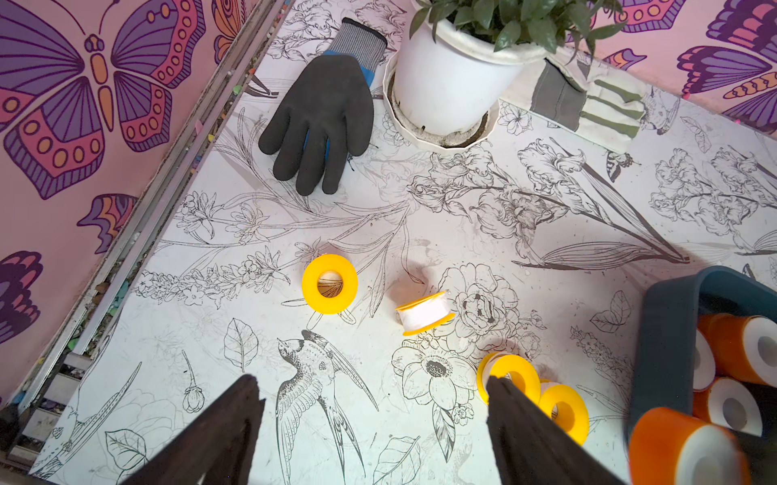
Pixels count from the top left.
**Where in 3D space is the glove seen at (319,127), relative to the camera? Use the camera axes x forward, y right, z down and give the answer in meters.**
(0.328, -0.067, -0.124)

**Please determine the vector pointing from the gripper's fingertips to the roll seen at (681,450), with components in meters along the camera axes (x forward, y right, z down).**
(0.075, 0.191, 0.074)

